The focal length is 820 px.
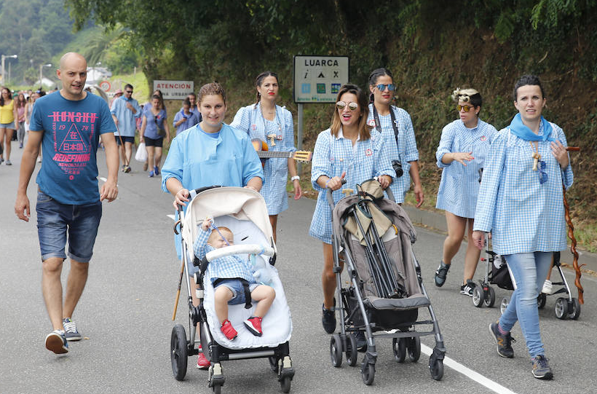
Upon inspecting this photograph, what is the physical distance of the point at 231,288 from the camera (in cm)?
495

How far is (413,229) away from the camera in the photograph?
5.50 m

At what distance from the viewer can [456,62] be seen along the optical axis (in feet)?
58.8

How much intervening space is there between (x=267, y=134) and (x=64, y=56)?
8.99ft

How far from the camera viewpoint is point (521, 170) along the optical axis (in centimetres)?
551

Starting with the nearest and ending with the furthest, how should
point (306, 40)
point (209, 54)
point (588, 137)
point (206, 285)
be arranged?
point (206, 285) → point (588, 137) → point (306, 40) → point (209, 54)

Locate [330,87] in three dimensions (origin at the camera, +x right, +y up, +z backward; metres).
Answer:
(0.69, 2.32, -17.42)

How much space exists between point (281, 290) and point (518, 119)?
201 cm

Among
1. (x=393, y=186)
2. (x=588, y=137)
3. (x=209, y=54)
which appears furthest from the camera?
(x=209, y=54)

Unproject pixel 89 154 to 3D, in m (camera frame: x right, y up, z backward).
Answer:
(-1.50, 0.30, -5.87)

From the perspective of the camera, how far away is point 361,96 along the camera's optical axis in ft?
19.7

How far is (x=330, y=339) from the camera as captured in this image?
6096 millimetres

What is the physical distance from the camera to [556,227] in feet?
18.0

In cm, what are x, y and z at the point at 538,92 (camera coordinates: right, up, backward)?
(159, 69, -548)

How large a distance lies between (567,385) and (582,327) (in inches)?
64.3

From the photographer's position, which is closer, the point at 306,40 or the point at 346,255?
the point at 346,255

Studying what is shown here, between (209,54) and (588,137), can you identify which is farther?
(209,54)

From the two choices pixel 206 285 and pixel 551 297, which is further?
pixel 551 297

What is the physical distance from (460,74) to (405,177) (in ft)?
35.7

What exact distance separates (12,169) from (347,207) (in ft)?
56.9

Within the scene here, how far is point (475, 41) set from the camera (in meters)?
17.4

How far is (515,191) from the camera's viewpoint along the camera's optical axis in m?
5.52

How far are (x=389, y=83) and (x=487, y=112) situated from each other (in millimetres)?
9320
